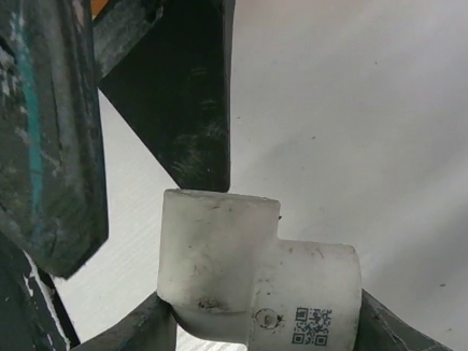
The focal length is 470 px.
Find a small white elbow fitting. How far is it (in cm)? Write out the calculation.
Position in the image: (261, 291)
Edge pixels: (160, 270), (360, 289)
Size in pixels = √((360 - 160)² + (289 - 270)²) = 201 px
Actual size ≈ 5.4 cm
Distance = focal length × actual size / size in pixels = 470 × 5.4 / 201 = 12.6 cm
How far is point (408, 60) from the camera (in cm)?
25.5
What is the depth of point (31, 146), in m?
0.08
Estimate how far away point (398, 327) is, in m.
0.11
